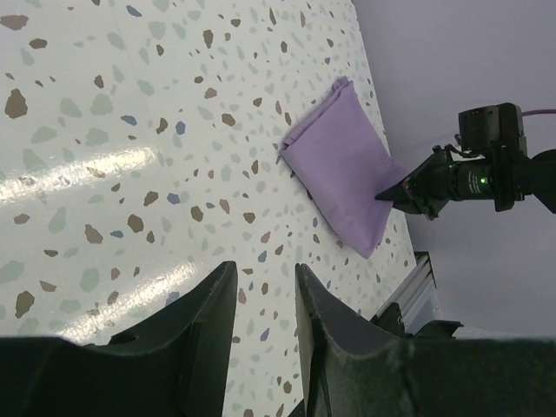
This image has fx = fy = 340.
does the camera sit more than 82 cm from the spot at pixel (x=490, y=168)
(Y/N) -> N
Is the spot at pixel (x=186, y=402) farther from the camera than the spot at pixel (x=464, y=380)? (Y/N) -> Y
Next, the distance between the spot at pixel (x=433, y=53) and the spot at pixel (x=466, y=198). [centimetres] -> 34.1
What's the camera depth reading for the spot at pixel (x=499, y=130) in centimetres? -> 42.2
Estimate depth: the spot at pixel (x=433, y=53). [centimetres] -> 65.0
